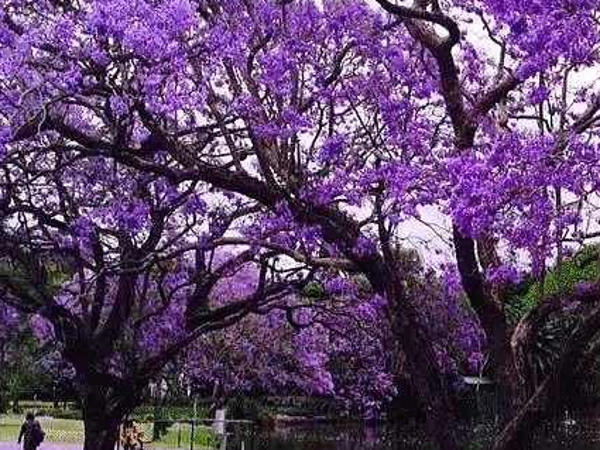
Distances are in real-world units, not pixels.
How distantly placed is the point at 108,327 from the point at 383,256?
736 cm

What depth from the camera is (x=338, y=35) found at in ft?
63.5

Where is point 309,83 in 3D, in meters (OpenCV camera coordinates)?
(0.17, -2.25, 19.79)

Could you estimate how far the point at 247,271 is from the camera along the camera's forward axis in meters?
37.7

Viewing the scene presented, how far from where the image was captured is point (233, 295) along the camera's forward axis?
3740 centimetres

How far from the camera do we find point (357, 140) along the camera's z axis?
1914 cm

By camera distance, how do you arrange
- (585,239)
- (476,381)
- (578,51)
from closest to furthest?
1. (578,51)
2. (585,239)
3. (476,381)

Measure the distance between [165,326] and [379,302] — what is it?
748cm

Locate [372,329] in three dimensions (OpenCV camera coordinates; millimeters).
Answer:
(1448, 2105, 24600)

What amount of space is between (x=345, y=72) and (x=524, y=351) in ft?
17.8

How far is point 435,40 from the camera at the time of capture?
59.0 feet

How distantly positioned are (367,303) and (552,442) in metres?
32.8

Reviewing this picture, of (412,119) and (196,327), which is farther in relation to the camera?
(196,327)

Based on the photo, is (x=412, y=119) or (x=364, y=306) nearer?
(x=412, y=119)

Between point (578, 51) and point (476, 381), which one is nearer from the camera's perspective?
point (578, 51)

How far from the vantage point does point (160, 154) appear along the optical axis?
20372mm

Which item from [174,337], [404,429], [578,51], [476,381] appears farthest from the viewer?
[404,429]

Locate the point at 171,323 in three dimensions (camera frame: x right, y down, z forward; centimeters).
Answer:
(-288, 225, 2823)

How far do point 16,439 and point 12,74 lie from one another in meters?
34.0

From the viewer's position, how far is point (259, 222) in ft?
71.3

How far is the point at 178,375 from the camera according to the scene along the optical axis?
40807 mm

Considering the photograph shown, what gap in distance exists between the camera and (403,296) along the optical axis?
1886 centimetres

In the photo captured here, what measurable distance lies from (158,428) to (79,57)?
122ft
